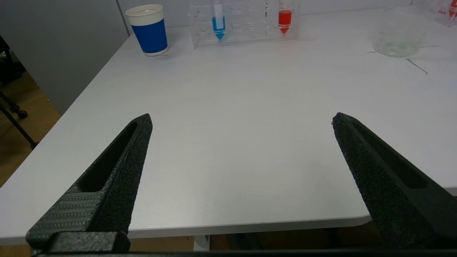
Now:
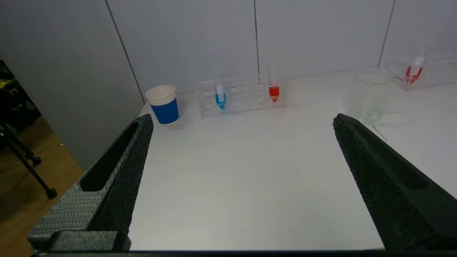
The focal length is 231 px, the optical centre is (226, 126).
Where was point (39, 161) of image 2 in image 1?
[25, 115]
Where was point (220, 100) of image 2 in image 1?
[218, 27]
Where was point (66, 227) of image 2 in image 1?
on the gripper
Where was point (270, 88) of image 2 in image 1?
[280, 13]
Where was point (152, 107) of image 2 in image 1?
[134, 29]
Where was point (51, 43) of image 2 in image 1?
out of view
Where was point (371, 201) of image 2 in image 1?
on the gripper
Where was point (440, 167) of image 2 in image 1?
out of view
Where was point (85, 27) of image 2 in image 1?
out of view
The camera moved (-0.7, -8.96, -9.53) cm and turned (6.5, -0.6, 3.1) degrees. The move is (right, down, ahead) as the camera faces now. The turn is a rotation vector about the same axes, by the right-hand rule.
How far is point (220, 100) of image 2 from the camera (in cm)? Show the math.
Match in image 1: (218, 27)
Lens distortion: small
Corrected for the turn = (218, 27) rotated by (-6.5, 0.6, -3.1) degrees = (216, 57)
Parallax in y = 57 - 100 = -43 px
Pixels from centre = 57 - 126 = -69 px
Depth = (focal length * move down - pixels from centre * move ahead) / parallax = (231 * (-8.96) - (-69) * (-9.53)) / (-43) = (-2069.76 - 657.57) / (-43) = -2727.33 / (-43) = 63.4 cm
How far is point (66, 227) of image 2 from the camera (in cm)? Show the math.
Match in image 1: it moves with the camera, so can't triangulate
Depth ≈ 6.4 cm
